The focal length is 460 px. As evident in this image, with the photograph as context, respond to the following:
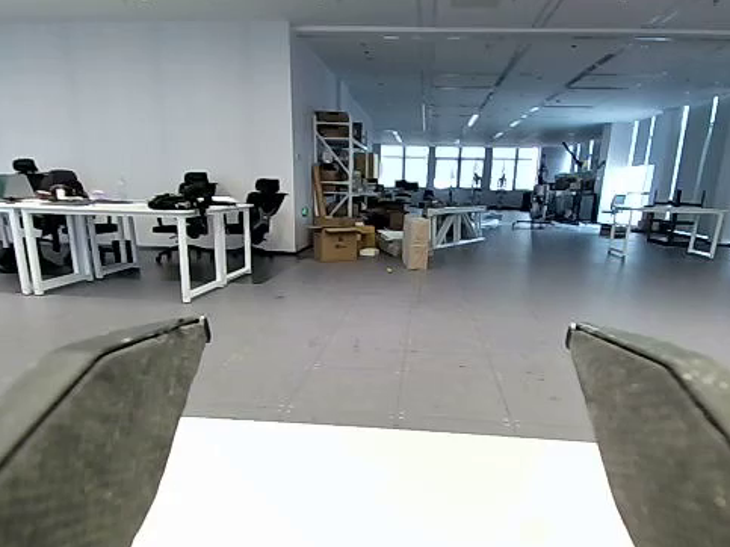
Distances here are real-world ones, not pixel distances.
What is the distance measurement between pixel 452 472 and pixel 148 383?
1.082 feet

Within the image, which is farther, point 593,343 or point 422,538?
point 422,538

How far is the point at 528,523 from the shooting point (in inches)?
11.86

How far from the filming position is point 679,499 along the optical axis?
0.057 m

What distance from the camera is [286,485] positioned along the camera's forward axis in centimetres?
34.4

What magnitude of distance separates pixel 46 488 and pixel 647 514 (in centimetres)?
8.1

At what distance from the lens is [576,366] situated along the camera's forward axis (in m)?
0.090

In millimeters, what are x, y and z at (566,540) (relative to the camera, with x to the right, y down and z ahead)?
(134, 178, 285)

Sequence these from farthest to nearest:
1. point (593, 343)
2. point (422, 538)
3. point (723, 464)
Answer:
point (422, 538), point (593, 343), point (723, 464)

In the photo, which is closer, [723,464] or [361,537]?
[723,464]

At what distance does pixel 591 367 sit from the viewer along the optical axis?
3.29 inches

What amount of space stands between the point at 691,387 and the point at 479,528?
290mm

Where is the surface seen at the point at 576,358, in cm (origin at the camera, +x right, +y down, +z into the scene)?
(4.3, 1.7, 9.0)

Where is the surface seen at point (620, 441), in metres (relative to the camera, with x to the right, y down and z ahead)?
(0.043, 0.028, 0.072)

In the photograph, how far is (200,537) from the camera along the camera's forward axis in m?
0.296

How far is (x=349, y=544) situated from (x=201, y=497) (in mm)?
119

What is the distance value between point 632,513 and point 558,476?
1.079 feet

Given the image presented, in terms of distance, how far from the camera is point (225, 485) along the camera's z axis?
34.6 cm

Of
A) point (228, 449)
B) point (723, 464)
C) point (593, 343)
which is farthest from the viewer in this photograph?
point (228, 449)

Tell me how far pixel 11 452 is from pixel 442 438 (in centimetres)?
38.8

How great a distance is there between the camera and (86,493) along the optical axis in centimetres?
6.2

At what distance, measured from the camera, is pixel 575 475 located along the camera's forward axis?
1.151 feet

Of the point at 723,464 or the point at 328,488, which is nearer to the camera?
the point at 723,464
